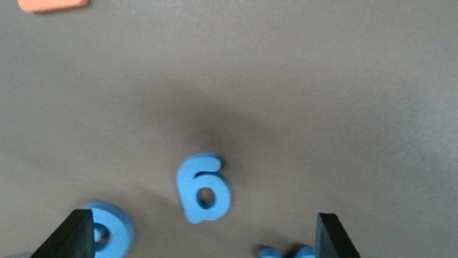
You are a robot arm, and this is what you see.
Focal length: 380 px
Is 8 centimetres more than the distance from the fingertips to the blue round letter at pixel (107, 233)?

Yes

